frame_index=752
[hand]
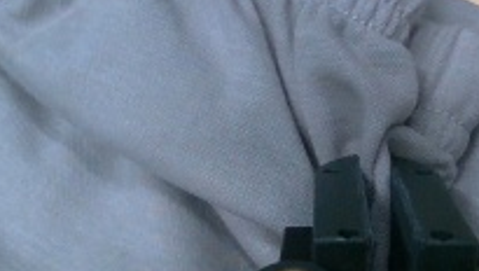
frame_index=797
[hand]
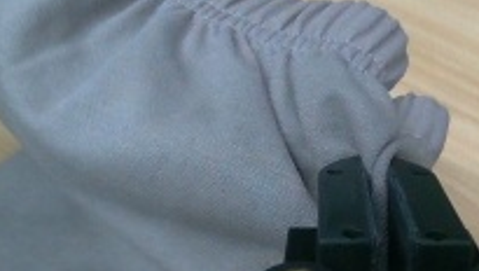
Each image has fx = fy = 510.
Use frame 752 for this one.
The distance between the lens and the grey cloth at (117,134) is 0.109 meters.
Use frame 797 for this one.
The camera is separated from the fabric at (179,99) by 0.114 meters.
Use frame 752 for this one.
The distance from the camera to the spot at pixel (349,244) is 0.071 meters.
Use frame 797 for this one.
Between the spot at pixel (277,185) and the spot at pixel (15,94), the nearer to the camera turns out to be the spot at pixel (277,185).
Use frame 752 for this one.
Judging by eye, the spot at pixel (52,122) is 0.130 meters from the camera.
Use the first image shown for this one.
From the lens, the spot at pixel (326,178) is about 0.089 meters away.
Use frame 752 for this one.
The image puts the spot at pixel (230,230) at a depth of 0.100 meters.
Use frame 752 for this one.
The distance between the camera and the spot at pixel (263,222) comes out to 0.095 meters.
